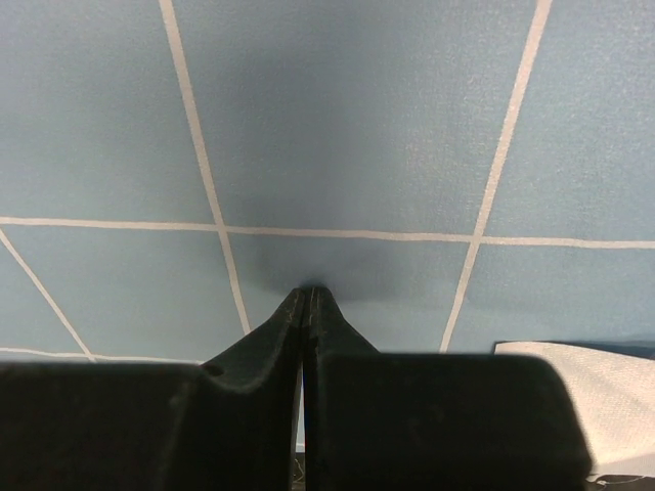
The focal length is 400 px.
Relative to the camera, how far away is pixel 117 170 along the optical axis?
0.120m

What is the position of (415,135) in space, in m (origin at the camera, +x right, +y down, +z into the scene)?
(0.023, -0.030, 0.105)

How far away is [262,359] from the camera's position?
3.14 inches

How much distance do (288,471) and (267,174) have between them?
77mm

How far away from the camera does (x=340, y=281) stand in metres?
0.144

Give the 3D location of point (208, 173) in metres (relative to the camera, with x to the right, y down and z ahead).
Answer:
(-0.035, -0.022, 0.118)

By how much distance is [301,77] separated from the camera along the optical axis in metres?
0.096

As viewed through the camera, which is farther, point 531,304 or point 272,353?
point 531,304

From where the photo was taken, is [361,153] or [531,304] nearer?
[361,153]

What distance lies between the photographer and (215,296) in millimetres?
155

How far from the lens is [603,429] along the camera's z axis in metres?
0.181

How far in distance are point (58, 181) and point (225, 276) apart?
6.1cm

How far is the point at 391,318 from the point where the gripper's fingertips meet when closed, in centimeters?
3.4

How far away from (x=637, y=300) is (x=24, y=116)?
0.650 feet

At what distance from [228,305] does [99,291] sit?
5.1cm

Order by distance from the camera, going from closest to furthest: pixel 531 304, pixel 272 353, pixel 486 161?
pixel 272 353 → pixel 486 161 → pixel 531 304

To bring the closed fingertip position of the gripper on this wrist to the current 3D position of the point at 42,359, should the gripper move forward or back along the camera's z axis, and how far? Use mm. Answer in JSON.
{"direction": "forward", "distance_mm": 45}

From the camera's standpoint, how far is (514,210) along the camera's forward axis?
11.7 centimetres

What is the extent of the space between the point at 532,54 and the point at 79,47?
10.7 cm

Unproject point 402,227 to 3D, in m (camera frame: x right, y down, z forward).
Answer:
(0.023, -0.007, 0.126)

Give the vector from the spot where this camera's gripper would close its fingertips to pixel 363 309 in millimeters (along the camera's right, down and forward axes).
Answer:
(21, 6, 3)

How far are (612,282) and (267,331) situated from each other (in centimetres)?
11.3

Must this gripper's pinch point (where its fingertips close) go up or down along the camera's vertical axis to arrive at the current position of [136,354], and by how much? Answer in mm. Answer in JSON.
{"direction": "down", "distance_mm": 32}

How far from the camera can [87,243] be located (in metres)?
0.141

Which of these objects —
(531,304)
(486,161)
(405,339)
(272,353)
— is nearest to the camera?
(272,353)

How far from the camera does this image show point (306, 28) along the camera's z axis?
8.9 centimetres

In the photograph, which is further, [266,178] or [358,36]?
[266,178]
